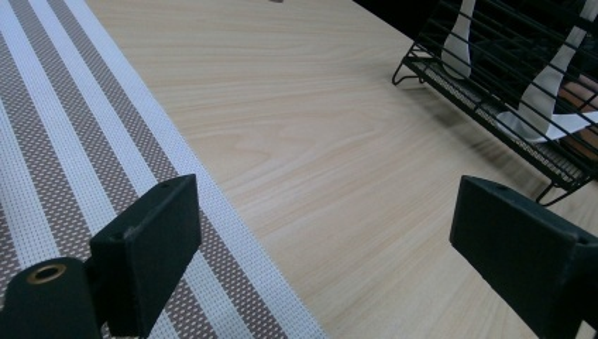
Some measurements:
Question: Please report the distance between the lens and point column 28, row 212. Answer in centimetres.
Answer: Its depth is about 12.1 cm.

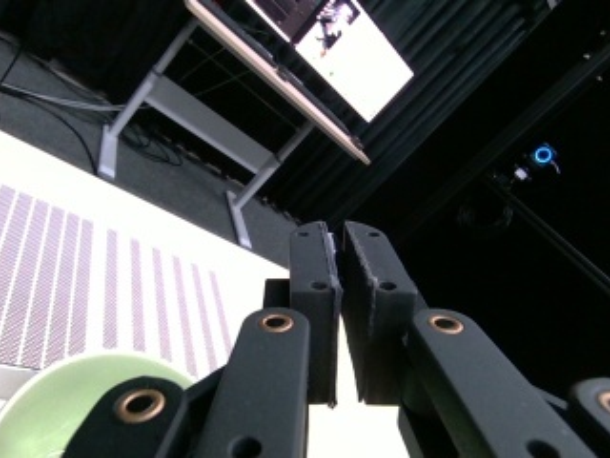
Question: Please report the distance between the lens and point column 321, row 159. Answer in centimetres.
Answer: Its depth is about 266.1 cm.

